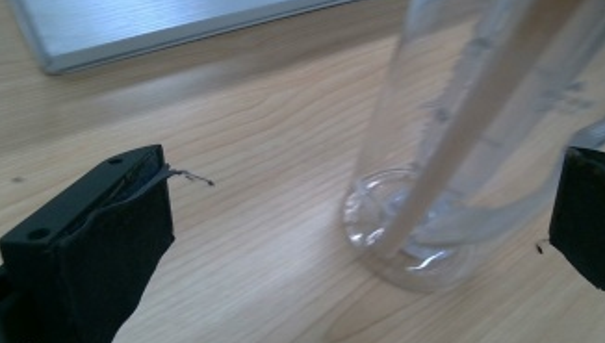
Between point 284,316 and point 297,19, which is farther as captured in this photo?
point 297,19

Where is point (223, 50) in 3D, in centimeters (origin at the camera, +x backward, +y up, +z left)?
(-26.7, 8.0, 5.2)

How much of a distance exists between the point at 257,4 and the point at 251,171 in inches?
5.61

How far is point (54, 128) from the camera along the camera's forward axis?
0.213 m

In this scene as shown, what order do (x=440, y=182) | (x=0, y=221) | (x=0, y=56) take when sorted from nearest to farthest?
(x=440, y=182) → (x=0, y=221) → (x=0, y=56)

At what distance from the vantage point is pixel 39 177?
19.6cm

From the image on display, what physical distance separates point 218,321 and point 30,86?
0.171 metres

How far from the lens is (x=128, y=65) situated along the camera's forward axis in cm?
24.7

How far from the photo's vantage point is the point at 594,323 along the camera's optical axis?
18.4 centimetres

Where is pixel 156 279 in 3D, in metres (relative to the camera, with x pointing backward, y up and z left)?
(-0.174, -0.045, 0.061)

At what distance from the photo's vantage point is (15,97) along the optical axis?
221mm

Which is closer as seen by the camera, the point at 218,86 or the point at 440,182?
the point at 440,182

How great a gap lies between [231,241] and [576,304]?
0.167 m

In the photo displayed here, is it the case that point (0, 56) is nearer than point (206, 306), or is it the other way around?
point (206, 306)

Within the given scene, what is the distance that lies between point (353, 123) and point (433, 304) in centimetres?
11.2

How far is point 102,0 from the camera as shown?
268mm

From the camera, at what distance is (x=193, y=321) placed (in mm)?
166

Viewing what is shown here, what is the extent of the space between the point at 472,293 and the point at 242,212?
0.115 m

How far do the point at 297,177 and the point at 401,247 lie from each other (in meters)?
0.066

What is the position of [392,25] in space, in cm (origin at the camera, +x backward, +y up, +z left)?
(-31.1, 11.6, -7.1)

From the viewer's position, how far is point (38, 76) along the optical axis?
23.2 cm

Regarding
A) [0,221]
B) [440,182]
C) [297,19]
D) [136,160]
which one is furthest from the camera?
[297,19]

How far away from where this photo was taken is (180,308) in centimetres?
16.8
